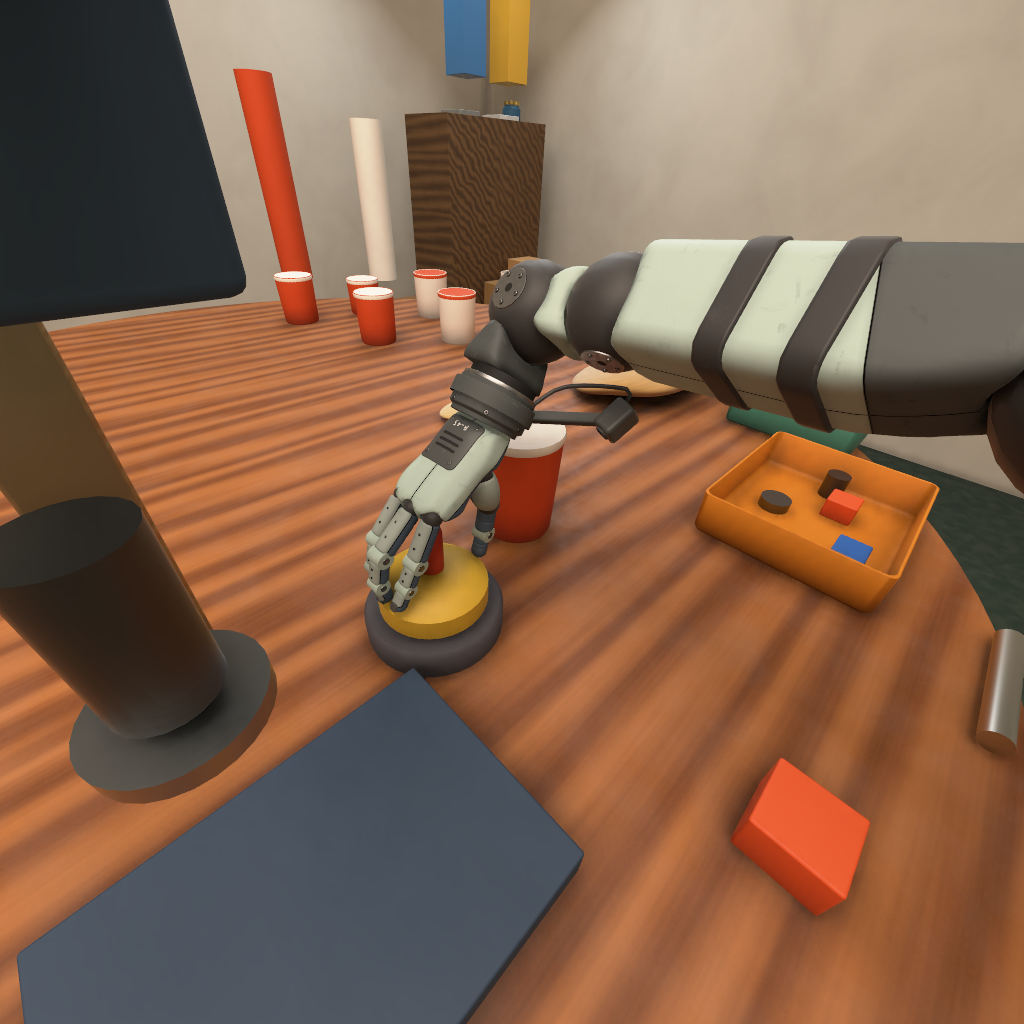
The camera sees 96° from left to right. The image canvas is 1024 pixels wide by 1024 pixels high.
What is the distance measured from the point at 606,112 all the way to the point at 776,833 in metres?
3.344

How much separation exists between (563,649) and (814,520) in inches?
14.28

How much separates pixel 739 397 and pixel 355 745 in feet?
0.994

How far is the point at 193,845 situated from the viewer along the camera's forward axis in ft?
0.805

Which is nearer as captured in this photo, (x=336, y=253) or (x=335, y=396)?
(x=335, y=396)

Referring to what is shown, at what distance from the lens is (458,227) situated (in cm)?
247.3

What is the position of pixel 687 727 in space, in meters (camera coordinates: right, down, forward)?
(0.128, 0.157, 0.334)

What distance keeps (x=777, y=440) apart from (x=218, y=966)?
0.711 metres

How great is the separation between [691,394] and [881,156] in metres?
2.011

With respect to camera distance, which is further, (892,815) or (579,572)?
(579,572)

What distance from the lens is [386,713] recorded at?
1.009 feet

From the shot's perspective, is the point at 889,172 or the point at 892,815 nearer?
the point at 892,815

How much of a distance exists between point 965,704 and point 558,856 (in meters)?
0.349

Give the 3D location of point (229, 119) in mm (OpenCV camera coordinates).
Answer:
(-1363, -1893, 2210)

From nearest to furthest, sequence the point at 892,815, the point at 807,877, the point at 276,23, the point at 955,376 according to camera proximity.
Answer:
the point at 955,376
the point at 807,877
the point at 892,815
the point at 276,23

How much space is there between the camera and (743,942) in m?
0.242

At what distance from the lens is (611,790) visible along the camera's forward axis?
298mm

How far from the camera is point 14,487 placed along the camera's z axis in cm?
14.2

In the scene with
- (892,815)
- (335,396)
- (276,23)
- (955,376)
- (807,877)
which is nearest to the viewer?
(955,376)

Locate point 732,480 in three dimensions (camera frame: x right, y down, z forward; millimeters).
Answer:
(265, -38, 550)

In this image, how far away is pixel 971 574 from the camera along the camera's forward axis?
1590 millimetres

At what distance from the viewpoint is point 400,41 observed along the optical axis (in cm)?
255.9

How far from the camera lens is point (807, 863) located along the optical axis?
241 mm
